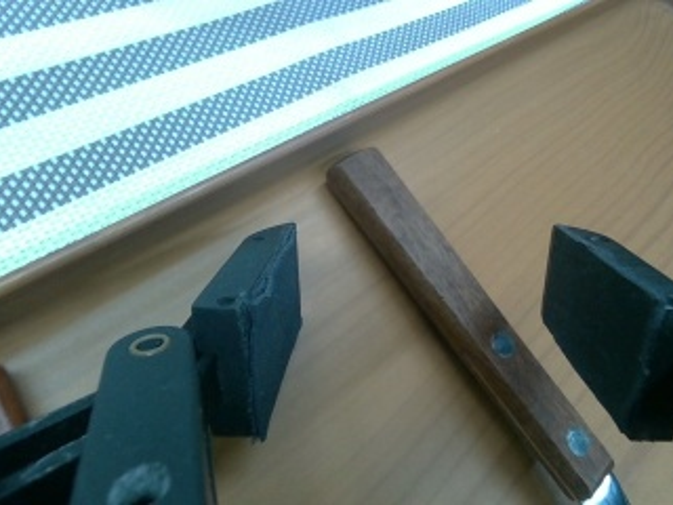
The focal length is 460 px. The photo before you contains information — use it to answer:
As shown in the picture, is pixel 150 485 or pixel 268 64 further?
pixel 268 64

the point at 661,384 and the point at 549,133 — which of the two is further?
the point at 549,133

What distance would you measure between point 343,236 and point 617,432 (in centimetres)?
9.7

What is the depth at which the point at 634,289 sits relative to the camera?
0.07m

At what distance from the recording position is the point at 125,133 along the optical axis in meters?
0.12

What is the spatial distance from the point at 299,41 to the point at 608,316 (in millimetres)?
121

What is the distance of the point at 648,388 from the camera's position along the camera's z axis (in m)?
0.07

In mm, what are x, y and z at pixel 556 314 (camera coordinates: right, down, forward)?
(47, 13, 93)

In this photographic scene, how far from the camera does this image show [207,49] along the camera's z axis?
134 millimetres

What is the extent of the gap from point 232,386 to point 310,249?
5.3cm

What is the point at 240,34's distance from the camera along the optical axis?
14.0cm

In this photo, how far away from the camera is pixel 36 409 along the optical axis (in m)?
0.09

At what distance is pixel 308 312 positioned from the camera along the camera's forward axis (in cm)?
11.0

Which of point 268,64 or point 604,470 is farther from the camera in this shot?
point 268,64

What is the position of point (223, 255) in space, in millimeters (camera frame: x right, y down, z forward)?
(-26, 1, 108)

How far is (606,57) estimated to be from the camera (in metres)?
0.20

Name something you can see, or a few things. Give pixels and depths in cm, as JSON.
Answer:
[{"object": "wooden handle", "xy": [457, 306], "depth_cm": 11.1}]

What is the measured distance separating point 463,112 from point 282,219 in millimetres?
77
